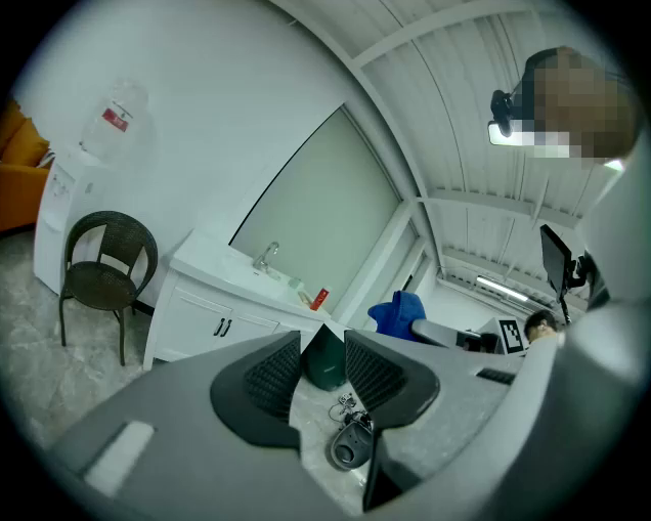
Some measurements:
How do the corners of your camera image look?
They are black, because the fisheye lens leaves a dark border around the view.

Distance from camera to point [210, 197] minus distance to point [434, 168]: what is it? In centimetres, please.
-81.9 centimeters

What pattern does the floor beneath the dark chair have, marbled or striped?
Marbled

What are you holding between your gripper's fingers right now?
Nothing is clearly held, as the black fingers are apart with a gap between them.

